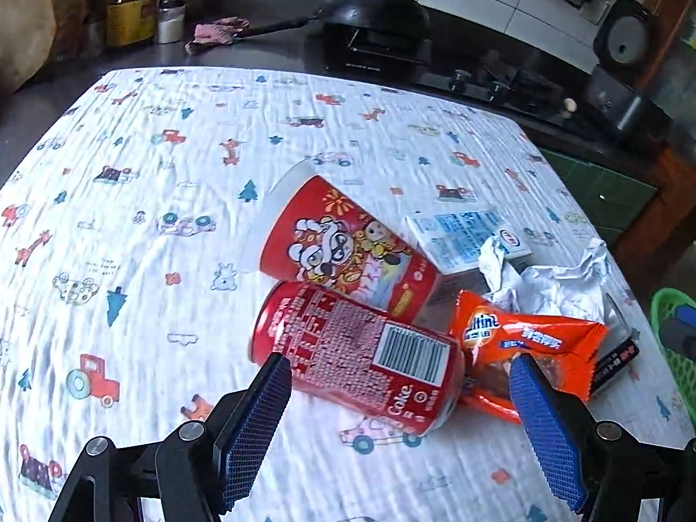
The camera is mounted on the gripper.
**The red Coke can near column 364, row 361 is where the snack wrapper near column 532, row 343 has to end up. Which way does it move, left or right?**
Left.

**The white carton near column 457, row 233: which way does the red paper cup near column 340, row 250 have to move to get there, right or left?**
Right.

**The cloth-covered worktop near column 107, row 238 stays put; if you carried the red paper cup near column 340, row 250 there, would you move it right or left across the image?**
Left.

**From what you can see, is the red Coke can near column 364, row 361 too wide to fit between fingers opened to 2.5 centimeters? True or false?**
True.

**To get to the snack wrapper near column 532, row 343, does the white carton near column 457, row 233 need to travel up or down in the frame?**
Down.

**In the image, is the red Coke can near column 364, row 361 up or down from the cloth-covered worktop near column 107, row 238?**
Down.

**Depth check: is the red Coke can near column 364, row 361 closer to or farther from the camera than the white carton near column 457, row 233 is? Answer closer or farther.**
Closer.

